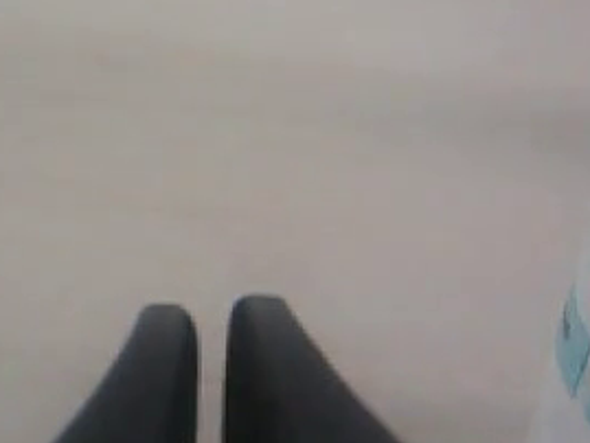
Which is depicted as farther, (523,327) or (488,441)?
(523,327)

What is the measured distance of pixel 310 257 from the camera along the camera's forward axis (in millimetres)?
407

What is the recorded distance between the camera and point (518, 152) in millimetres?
472

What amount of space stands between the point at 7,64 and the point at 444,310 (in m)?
0.239

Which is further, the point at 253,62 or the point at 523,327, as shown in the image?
the point at 253,62

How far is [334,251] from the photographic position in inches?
16.19

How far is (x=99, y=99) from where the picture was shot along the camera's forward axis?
0.479 metres

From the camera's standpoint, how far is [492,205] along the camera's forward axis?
0.441 m

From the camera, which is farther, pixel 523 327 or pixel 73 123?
pixel 73 123

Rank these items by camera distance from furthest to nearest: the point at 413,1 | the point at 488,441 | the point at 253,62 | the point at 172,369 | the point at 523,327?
the point at 413,1 → the point at 253,62 → the point at 523,327 → the point at 488,441 → the point at 172,369

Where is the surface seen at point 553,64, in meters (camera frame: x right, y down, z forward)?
(0.126, -0.077, 0.535)

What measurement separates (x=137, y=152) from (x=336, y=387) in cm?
36.3

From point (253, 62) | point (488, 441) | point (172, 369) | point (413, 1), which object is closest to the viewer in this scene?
point (172, 369)

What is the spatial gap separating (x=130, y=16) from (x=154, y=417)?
47.3cm

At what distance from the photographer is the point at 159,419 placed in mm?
89

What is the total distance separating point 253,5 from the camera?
55.9cm

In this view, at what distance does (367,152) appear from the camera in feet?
1.518

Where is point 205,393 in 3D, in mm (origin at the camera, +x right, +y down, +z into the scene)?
(-9, 17, 108)

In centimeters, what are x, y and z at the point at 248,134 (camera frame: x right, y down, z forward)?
(-2.0, -3.8, 46.6)

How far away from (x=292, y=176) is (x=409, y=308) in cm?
8.5

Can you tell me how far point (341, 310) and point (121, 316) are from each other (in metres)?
0.077

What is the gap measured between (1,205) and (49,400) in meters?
0.103

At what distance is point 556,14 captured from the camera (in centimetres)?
57.7
